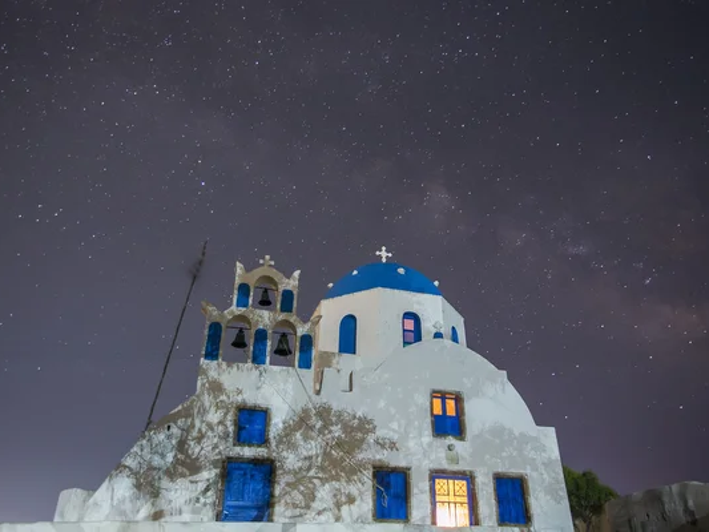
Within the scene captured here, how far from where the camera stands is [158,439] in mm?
19467

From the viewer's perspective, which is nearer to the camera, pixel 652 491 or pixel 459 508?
pixel 459 508

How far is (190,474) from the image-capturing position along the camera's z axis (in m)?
19.0

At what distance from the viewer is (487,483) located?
20.8m

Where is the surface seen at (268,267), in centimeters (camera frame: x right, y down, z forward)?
(-340, 10, 2326)

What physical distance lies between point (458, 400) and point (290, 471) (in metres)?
6.82

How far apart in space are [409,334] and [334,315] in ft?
12.0

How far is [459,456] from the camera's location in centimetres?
2110

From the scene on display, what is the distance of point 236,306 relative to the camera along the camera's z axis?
22.3 metres

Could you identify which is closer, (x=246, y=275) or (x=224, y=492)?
(x=224, y=492)

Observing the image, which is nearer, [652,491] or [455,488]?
[455,488]

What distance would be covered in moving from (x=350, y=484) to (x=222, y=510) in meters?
4.22

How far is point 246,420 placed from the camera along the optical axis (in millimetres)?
20258

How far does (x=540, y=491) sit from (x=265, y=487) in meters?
9.80

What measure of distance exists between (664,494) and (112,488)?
21.2m

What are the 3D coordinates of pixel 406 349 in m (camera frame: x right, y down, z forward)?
(2.00, 3.23, 22.70)

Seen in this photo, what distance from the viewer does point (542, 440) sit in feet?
72.3

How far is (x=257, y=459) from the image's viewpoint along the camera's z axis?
19.6 meters

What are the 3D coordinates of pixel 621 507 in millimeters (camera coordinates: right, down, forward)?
(11978, 10836, 26157)

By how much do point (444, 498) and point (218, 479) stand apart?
7786 millimetres

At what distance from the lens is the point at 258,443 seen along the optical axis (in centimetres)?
1994
